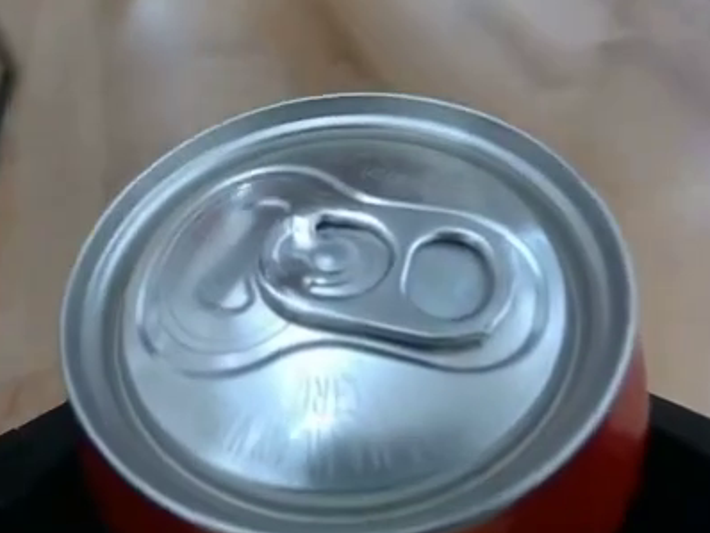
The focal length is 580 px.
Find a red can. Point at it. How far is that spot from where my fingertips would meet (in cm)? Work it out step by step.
Where the fingertips would meet: pixel (358, 374), depth ~ 10.9 cm
Red can: pixel (354, 369), depth ~ 6.5 cm
Ahead = object depth - fingertip depth = 6.5 - 10.9 = -4.4 cm
Right of the fingertips ~ -0.5 cm
Down from the fingertips ~ -0.8 cm
Distance = sqrt(ahead**2 + right**2 + down**2) = sqrt((-4.4)**2 + (-0.5)**2 + (-0.8)**2) = 4.5 cm
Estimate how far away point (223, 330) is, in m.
0.069
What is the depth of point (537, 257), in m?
0.071
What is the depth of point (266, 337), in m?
0.068
